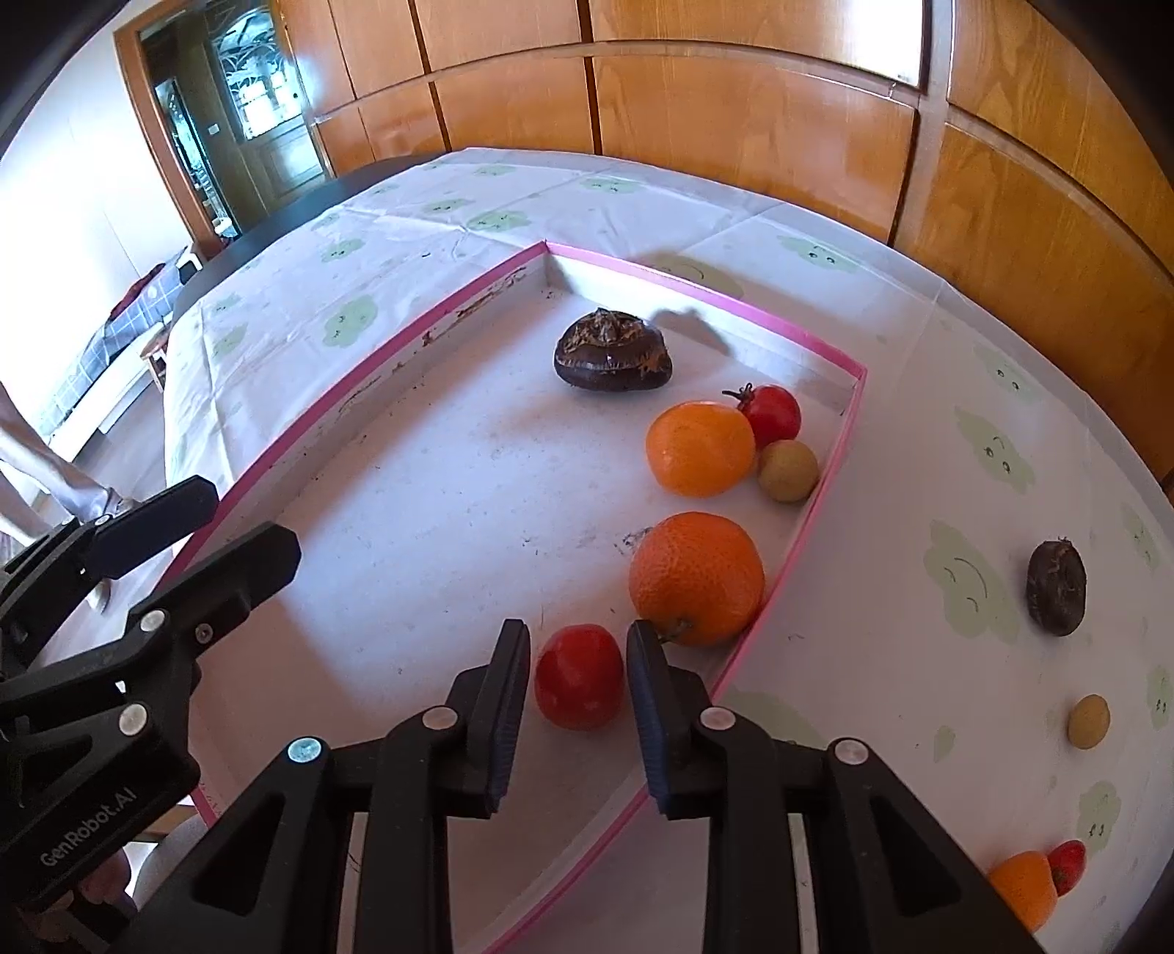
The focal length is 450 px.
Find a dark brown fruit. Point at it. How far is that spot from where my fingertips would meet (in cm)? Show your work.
Where the fingertips would meet: at (581, 636), depth ≈ 12.9 cm
Dark brown fruit: at (613, 351), depth ≈ 17.4 cm
Ahead = object depth - fingertip depth = 17.4 - 12.9 = 4.5 cm
Right of the fingertips ≈ 1.3 cm
Down from the fingertips ≈ -10.2 cm
Distance = √(ahead² + right² + down²) = √(4.5² + 1.3² + (-10.2)²) = 11.2 cm
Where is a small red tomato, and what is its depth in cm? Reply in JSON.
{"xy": [771, 412], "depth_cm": 15.8}
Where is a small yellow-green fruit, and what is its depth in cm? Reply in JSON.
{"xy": [787, 470], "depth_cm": 14.7}
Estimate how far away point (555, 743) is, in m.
0.125
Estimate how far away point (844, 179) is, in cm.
27.4
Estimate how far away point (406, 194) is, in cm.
43.4
